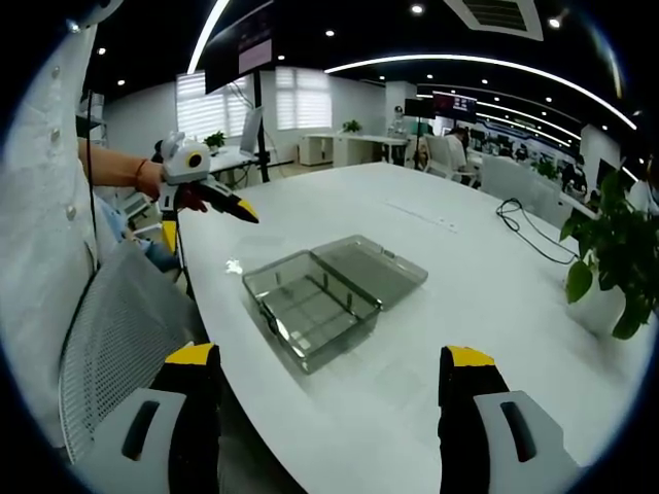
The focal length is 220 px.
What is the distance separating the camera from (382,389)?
0.197 metres

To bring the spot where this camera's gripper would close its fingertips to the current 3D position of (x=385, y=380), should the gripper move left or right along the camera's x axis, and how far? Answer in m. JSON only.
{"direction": "right", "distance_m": 0.058}

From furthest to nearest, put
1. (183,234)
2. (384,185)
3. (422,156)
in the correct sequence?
(422,156)
(384,185)
(183,234)

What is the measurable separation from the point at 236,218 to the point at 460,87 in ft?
21.479

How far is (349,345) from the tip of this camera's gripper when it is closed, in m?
0.127

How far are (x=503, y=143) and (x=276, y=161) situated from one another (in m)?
6.324

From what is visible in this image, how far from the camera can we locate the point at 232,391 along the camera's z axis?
0.623 ft

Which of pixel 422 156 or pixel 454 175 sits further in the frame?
pixel 422 156

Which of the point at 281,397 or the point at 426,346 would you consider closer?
the point at 281,397

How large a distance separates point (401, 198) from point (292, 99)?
17.289 ft

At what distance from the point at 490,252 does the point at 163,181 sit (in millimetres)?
678

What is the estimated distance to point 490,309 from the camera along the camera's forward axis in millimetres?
277

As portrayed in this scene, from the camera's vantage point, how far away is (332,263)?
1.135 ft

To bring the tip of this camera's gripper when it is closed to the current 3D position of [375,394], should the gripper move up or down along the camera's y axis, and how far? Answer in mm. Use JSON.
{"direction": "down", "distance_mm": 91}

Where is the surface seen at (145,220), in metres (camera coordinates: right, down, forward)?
(-2.915, -0.495, 2.500)

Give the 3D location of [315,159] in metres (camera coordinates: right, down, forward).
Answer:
(-0.339, -2.157, 4.720)

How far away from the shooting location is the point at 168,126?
122.69 inches

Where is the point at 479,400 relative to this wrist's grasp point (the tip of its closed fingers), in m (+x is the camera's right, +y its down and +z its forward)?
(0.052, -0.005, -0.072)

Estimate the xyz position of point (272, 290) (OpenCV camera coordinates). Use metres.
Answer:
(-0.091, 0.061, 0.330)

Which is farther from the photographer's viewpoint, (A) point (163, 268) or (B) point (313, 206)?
(A) point (163, 268)

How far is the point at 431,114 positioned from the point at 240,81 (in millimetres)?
4076

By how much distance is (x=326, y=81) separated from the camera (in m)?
4.558

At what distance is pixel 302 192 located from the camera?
743 mm

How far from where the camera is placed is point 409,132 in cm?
354.7

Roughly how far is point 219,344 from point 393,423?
9.07 inches

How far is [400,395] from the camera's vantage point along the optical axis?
0.189m

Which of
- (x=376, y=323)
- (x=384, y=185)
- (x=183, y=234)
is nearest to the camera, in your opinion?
(x=376, y=323)
